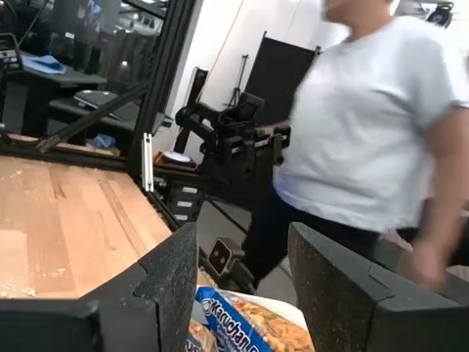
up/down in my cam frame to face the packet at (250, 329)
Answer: down
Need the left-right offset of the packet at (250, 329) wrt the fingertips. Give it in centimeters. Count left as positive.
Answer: -1.5
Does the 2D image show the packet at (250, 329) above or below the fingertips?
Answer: below
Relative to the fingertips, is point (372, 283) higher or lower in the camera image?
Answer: lower
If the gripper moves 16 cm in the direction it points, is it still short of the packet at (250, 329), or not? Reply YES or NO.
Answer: NO
